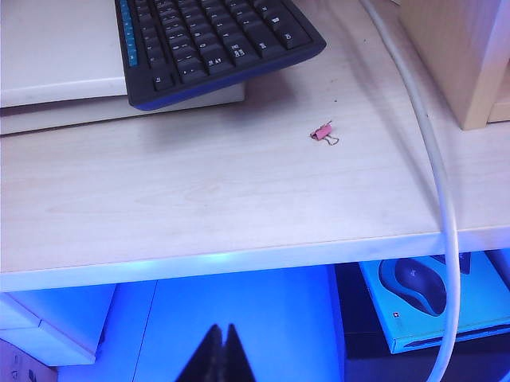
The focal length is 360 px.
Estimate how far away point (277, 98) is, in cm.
34.1
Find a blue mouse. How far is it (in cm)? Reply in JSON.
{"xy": [406, 278], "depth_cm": 47.0}
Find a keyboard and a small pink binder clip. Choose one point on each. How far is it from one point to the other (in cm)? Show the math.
Keyboard: pixel (186, 49), depth: about 26.9 cm
Small pink binder clip: pixel (321, 134), depth: about 29.2 cm
Gap in the image plane: about 11.9 cm
Depth gap = 29.2 - 26.9 = 2.3 cm
Total distance = sqrt(gap in the image plane^2 + depth gap^2) = sqrt(11.9^2 + 2.3^2) = 12.1 cm
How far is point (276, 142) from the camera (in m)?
0.298
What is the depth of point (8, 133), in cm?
36.7
